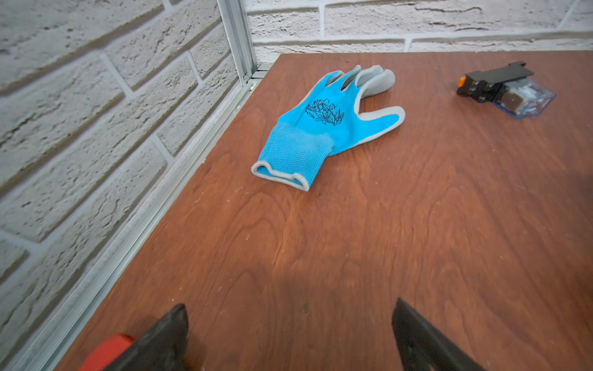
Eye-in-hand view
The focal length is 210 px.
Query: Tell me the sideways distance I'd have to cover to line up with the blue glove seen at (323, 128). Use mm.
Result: 38 mm right
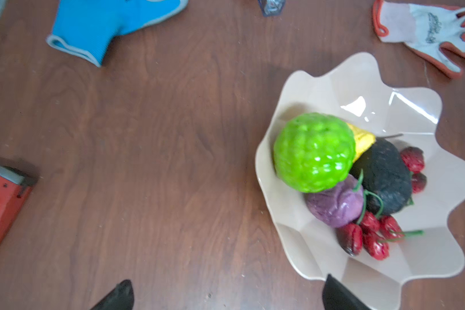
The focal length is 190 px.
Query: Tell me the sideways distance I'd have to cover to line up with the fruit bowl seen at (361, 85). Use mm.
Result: 169 mm right
